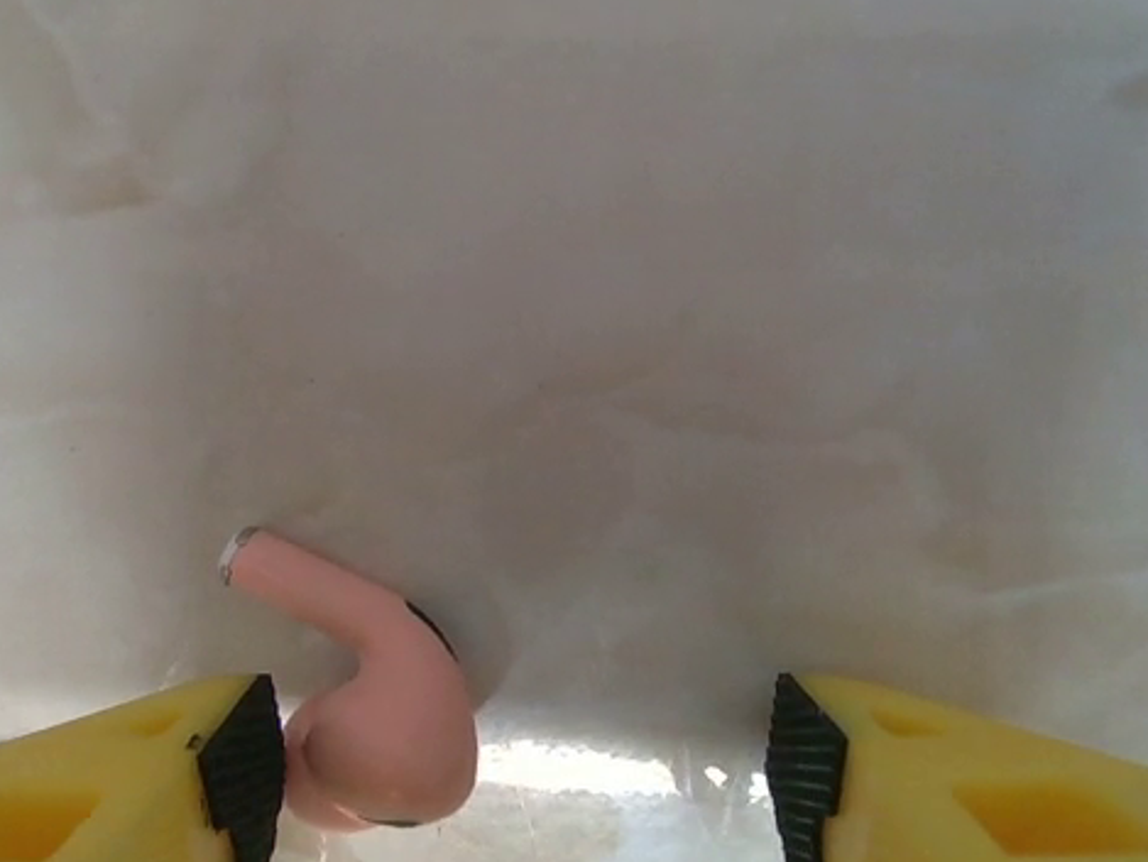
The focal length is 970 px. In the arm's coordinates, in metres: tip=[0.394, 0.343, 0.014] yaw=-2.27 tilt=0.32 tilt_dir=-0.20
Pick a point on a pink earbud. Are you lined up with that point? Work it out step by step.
Pink earbud: pixel (370, 704)
Where the gripper would land: (533, 702)
Gap right in the picture ≈ -0.015 m
Gap up in the picture ≈ 0.002 m
Picture right, in the arm's axes = (cos(yaw), sin(yaw)) = (cos(-2.27), sin(-2.27)) = (-0.644, -0.765)
Picture up, in the arm's axes = (-sin(yaw), cos(yaw)) = (0.765, -0.644)
Move = gap right · picture right + gap up · picture up = -0.015 · (-0.644, -0.765) + 0.002 · (0.765, -0.644) = (0.011, 0.010) m
Target = tip + move = (0.394, 0.343) + (0.011, 0.010) = (0.405, 0.353) m
Distance to move = √(0.011² + 0.010²) = 0.015 m
Lined up (within 0.02 m)? 0.015 < 0.02, so yes
